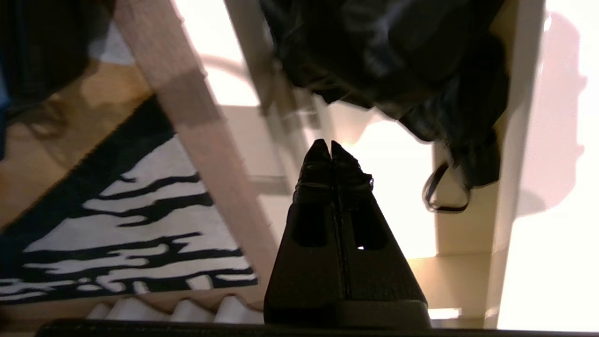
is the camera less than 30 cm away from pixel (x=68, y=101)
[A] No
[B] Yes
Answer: A
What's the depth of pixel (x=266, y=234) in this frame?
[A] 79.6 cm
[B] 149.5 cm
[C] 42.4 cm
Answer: A
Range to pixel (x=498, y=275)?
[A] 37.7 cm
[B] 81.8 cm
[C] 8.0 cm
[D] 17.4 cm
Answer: D
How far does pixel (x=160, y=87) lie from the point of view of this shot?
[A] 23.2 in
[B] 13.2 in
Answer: A
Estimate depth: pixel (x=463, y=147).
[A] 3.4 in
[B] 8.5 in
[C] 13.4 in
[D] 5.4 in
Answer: B
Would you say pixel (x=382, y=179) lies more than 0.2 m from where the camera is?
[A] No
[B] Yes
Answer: B
